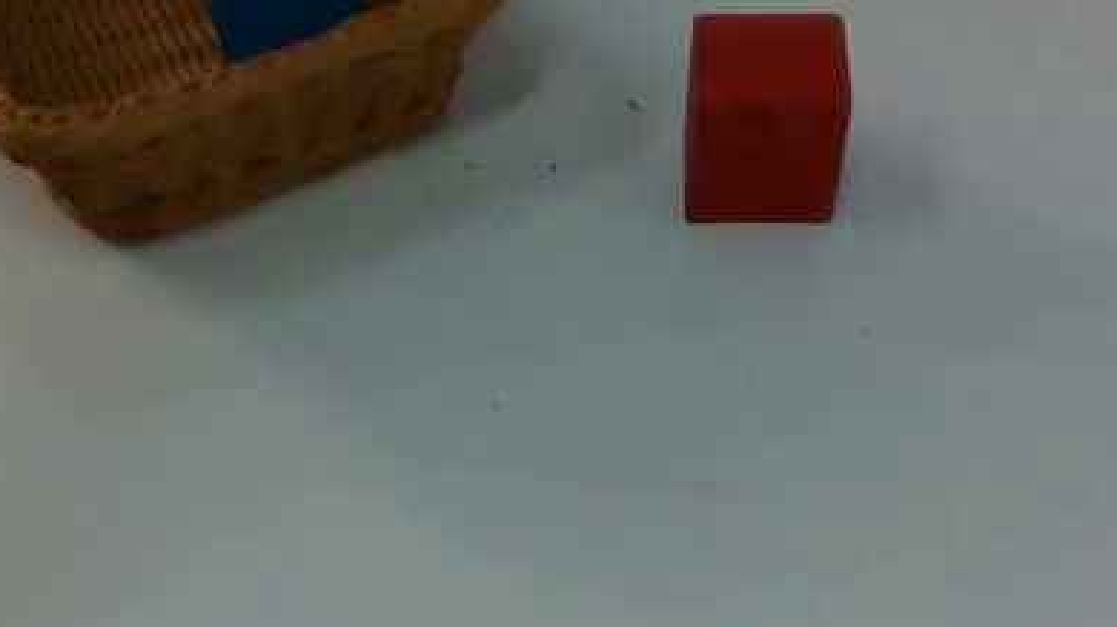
Before I do anything, I need to know how wide the red cube is. Answer in cm. 5.0
Can you estimate how far the red cube at (769,73) is from the basket at (81,58) (cm)? 25.7
